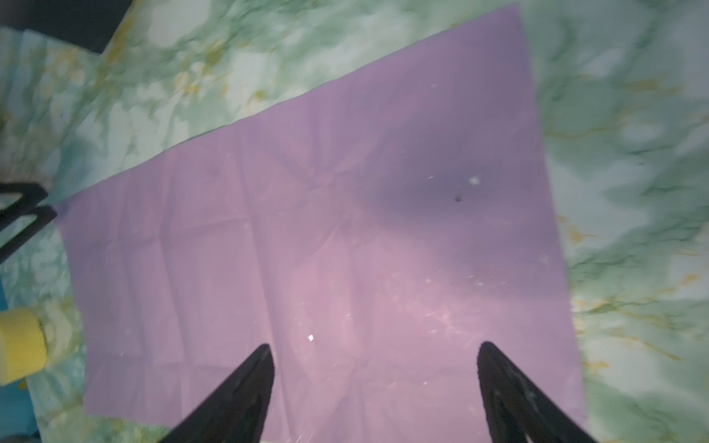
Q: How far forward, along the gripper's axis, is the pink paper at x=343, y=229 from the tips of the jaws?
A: roughly 95 mm
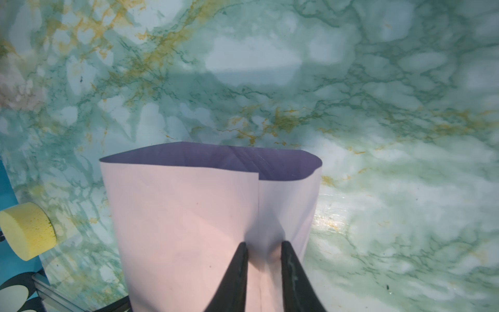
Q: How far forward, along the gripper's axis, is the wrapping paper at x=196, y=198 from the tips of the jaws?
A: roughly 11 mm
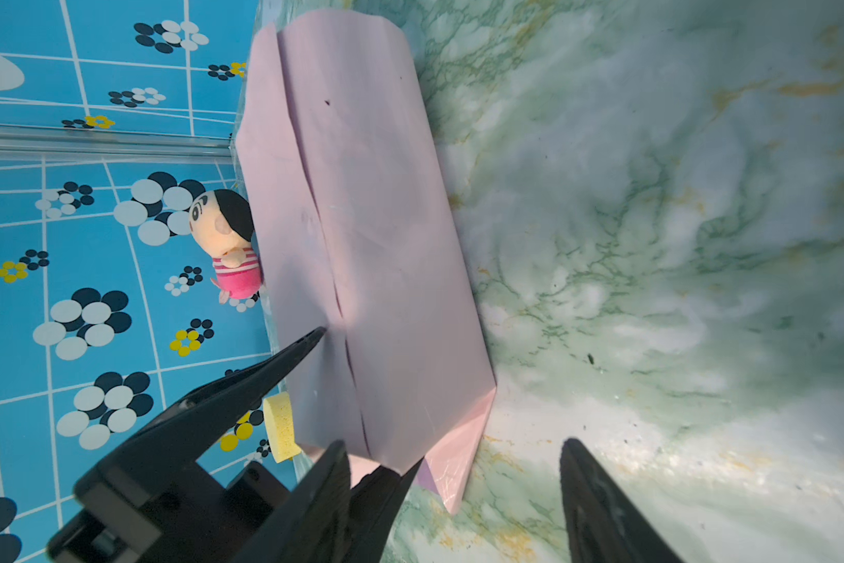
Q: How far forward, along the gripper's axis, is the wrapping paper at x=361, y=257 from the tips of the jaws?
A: roughly 79 mm
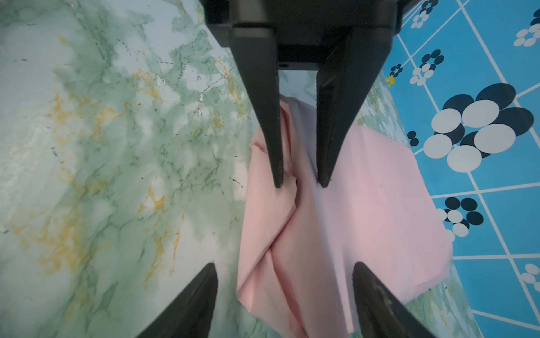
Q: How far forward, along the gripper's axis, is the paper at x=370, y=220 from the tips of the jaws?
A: roughly 53 mm
